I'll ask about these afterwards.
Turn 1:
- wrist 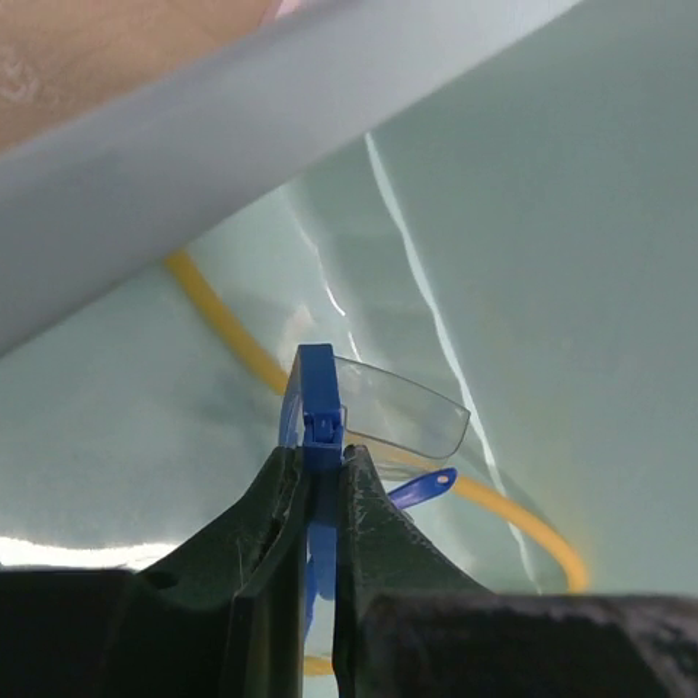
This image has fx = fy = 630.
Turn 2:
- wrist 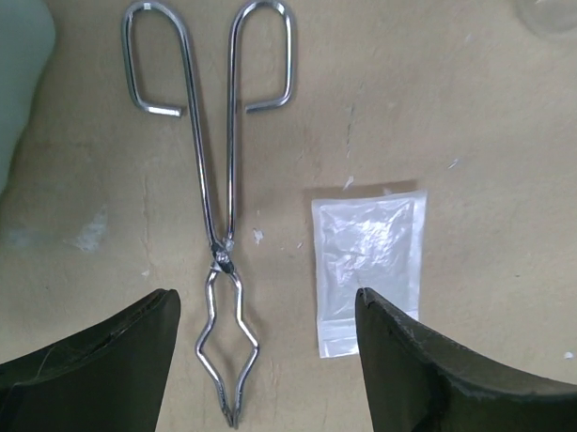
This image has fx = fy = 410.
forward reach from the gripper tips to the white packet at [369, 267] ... 50 mm
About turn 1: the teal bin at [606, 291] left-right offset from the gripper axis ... right by 69 mm
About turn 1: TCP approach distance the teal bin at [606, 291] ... 34 mm
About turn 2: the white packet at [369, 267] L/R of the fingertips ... right
